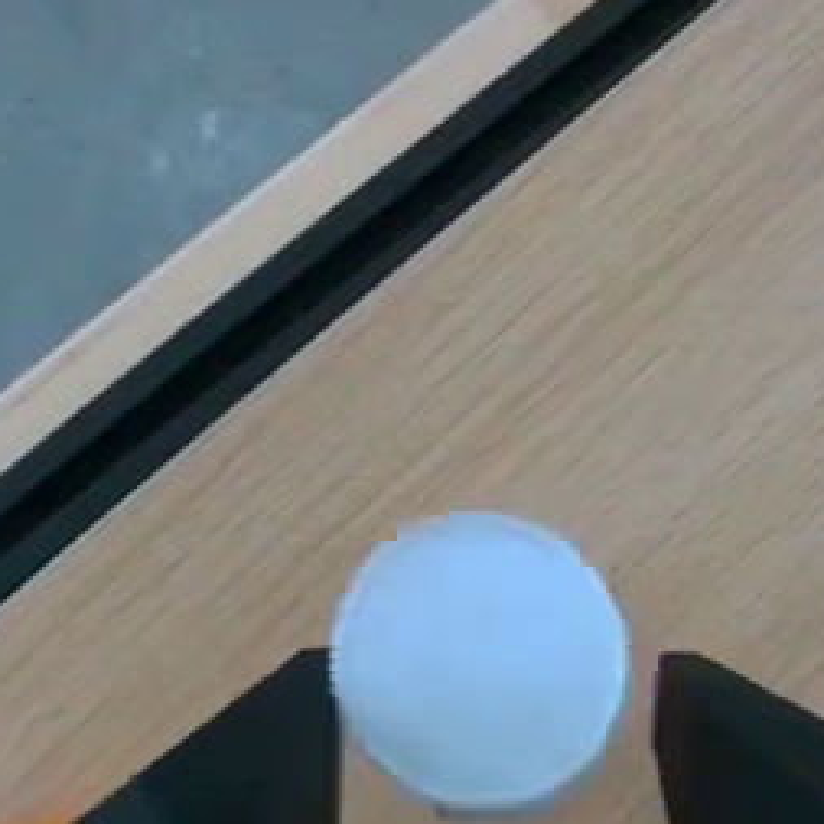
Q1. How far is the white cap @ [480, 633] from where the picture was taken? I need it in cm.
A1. Around 9.2 cm

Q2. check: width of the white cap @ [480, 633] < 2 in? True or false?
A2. True

